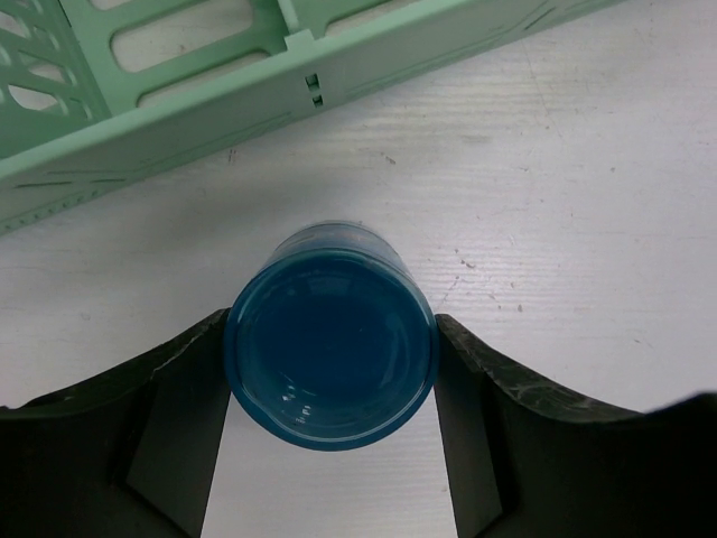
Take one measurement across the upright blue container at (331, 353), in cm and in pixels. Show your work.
Physical size ≈ 6.1 cm
Edge pixels: (254, 277), (417, 411)
Apparent size = sqrt((417 - 254)^2 + (411 - 277)^2) = 211 px
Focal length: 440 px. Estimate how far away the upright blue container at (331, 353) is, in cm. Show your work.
Depth = focal length * physical size / apparent size = 440 * 6.1 / 211 = 12.7 cm
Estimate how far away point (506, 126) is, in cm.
18.4
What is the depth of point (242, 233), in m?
0.192
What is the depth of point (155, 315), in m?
0.199
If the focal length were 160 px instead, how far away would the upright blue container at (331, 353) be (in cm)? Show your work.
Depth = focal length * physical size / apparent size = 160 * 6.1 / 211 = 4.6 cm
